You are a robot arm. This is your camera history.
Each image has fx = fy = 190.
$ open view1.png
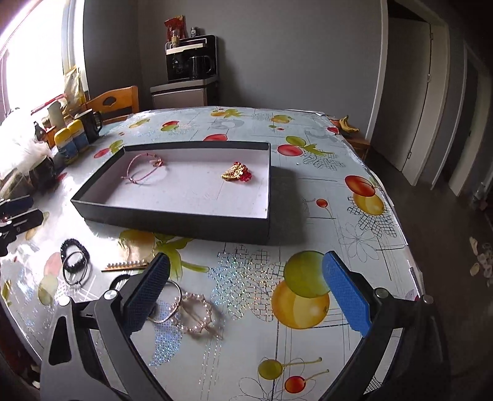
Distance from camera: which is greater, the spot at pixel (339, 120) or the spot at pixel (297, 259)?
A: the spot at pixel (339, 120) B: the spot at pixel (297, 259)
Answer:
A
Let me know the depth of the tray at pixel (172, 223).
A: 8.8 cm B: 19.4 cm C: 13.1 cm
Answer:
B
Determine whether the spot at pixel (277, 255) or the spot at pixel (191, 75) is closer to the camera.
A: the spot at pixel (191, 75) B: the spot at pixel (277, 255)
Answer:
B
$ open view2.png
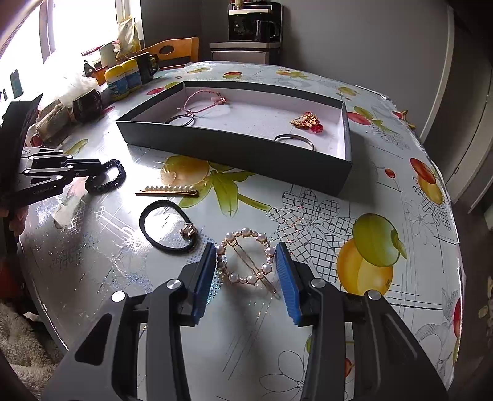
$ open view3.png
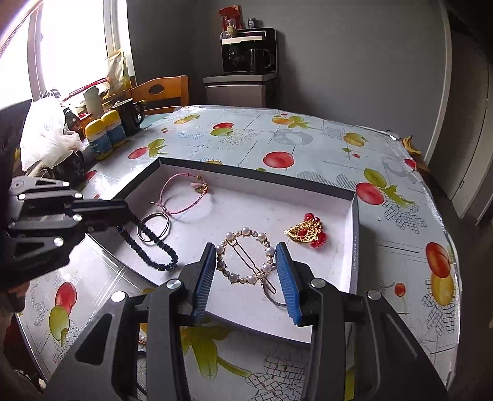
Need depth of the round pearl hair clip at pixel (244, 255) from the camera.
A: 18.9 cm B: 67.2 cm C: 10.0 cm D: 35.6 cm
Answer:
A
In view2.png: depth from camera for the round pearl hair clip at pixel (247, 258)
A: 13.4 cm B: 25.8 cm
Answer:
A
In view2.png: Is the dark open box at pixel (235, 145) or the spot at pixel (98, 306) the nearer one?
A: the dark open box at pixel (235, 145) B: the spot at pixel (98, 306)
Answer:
B
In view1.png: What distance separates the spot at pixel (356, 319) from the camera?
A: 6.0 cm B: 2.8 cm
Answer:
A
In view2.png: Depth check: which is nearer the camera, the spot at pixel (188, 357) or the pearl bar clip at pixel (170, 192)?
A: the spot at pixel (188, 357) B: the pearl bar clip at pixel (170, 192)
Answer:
A
